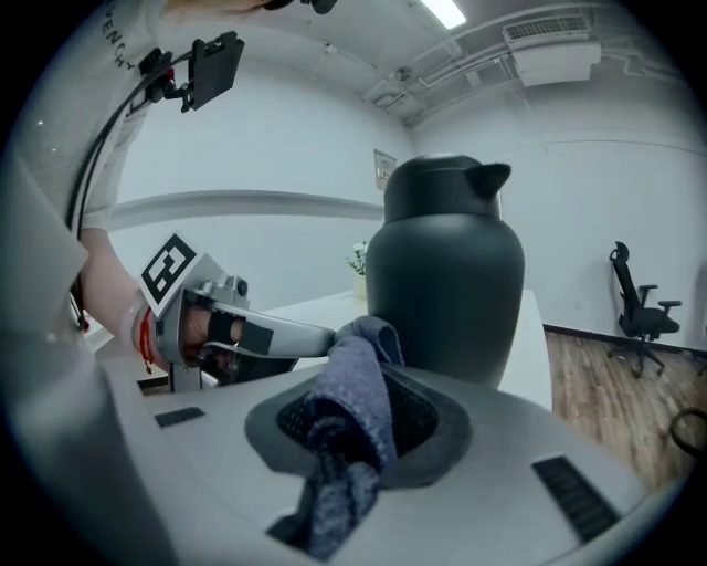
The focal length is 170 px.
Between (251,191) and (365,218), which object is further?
(365,218)

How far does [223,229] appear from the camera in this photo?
1097mm

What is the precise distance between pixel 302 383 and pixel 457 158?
159 millimetres

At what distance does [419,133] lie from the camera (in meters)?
2.046

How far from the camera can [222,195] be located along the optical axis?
40.21 inches

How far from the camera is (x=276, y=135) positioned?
1.107 metres

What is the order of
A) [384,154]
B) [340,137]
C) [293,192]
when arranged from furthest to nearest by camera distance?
1. [384,154]
2. [340,137]
3. [293,192]

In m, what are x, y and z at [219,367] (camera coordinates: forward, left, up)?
(0.107, 0.117, -0.073)

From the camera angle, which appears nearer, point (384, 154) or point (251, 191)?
point (251, 191)

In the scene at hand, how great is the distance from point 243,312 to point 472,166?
18.3 centimetres

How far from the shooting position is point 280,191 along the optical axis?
3.977 ft

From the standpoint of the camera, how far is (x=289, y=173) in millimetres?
1239

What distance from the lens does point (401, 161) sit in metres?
2.057

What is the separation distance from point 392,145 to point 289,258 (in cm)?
207.0

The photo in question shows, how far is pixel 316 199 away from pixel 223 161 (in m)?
0.872

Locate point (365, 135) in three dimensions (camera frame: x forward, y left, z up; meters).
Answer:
(1.652, -0.085, 1.775)

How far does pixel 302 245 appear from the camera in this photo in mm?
1513

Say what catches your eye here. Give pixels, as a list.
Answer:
- cloth [357, 411]
- kettle [449, 276]
